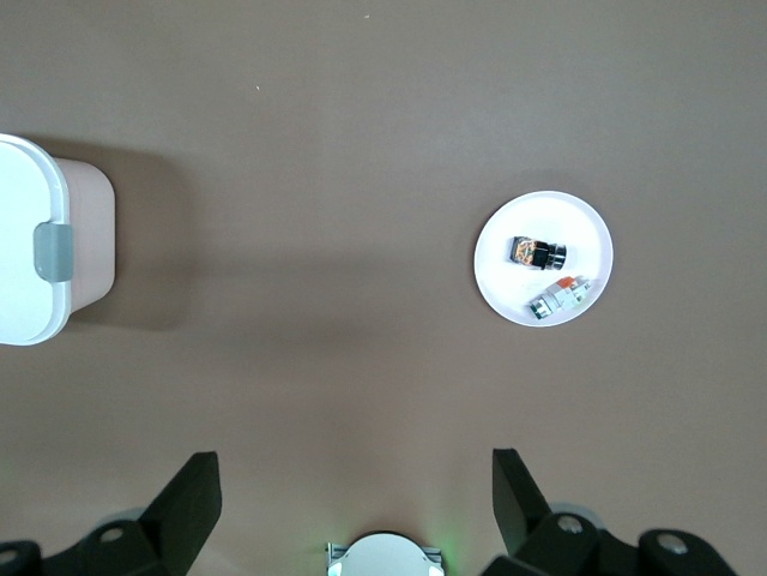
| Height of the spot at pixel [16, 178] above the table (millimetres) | 154 |
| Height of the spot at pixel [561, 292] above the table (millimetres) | 31 |
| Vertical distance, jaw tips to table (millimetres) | 497 |
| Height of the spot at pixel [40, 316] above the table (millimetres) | 152 |
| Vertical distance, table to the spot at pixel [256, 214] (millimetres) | 0 |
